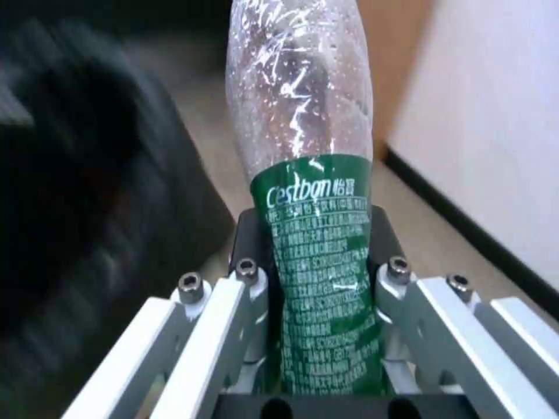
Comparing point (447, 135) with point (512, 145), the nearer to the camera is point (512, 145).
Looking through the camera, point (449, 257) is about 0.74 meters away.
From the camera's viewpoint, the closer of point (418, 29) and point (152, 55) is point (418, 29).
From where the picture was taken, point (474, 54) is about 0.67 meters away.
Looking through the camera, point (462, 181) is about 0.76 meters away.
